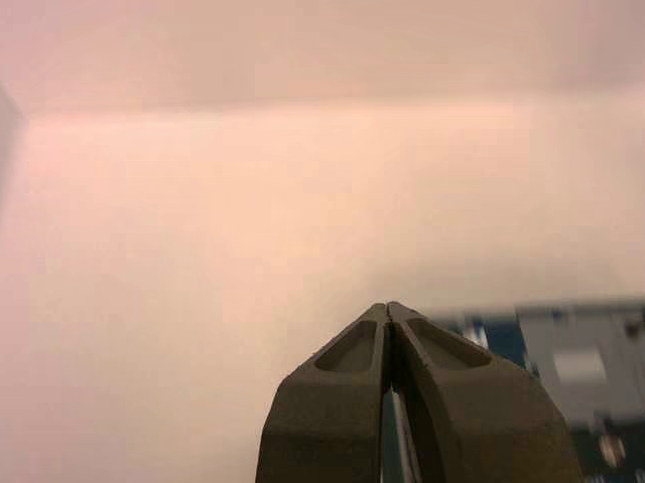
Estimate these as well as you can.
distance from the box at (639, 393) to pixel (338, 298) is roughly 0.290 metres
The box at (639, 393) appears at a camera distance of 0.366 metres.
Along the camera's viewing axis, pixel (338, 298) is 0.442 metres out.
